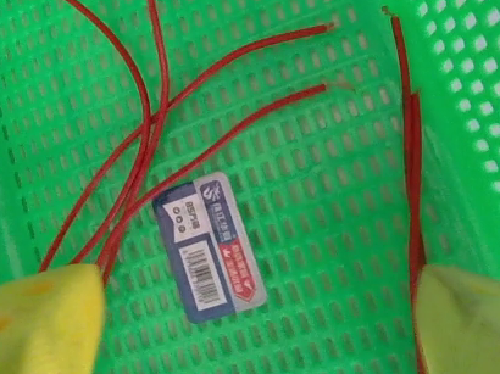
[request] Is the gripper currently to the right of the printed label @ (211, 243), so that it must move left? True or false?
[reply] True.
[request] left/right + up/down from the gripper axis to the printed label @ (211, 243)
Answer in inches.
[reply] 0.7 to the left; 2.3 down
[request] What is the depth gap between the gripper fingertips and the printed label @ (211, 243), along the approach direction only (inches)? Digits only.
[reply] 3.1
